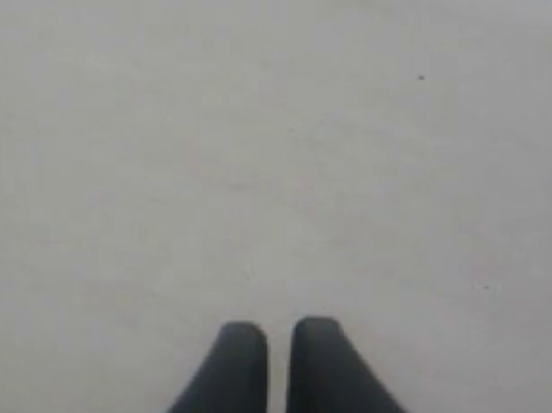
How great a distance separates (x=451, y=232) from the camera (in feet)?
1.360

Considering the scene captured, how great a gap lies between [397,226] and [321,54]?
144mm

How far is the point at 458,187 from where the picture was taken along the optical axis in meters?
0.442

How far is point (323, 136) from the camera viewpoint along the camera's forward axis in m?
0.449

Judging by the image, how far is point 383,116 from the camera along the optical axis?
1.557ft

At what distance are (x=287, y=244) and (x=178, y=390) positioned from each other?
0.304 feet

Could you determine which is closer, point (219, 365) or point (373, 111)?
point (219, 365)

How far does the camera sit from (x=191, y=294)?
13.72 inches

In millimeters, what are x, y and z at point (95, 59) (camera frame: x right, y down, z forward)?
(-93, -76, 453)

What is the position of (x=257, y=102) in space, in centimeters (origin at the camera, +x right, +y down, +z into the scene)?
(-1.0, -5.5, 45.7)

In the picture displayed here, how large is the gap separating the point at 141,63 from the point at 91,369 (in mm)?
199

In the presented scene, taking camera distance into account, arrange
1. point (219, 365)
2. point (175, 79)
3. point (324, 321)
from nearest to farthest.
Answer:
1. point (219, 365)
2. point (324, 321)
3. point (175, 79)

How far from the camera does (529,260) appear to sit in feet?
1.351

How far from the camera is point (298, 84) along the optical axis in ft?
1.572

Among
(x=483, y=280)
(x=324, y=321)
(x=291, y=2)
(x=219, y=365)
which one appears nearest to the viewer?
(x=219, y=365)

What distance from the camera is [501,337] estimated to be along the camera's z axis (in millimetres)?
370

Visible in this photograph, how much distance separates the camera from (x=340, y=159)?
1.435ft

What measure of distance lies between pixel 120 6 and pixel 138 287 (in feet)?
0.701

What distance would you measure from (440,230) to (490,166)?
0.228 feet

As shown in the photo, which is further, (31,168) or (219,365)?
(31,168)

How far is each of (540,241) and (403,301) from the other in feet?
0.307

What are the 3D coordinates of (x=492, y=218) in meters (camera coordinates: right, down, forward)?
(0.106, 0.006, 0.430)

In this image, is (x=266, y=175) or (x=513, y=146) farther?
(x=513, y=146)
